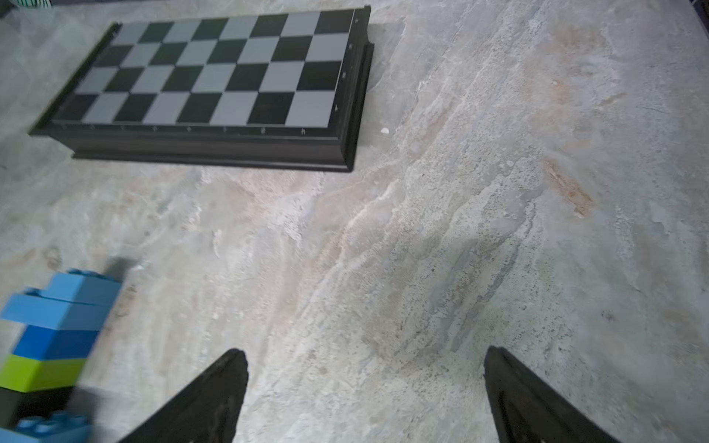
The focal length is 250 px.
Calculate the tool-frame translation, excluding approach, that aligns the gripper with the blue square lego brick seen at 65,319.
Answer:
Move the gripper 23.0 cm to the left and 6.3 cm down.
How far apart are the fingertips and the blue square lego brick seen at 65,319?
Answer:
That's about 25.1 cm.
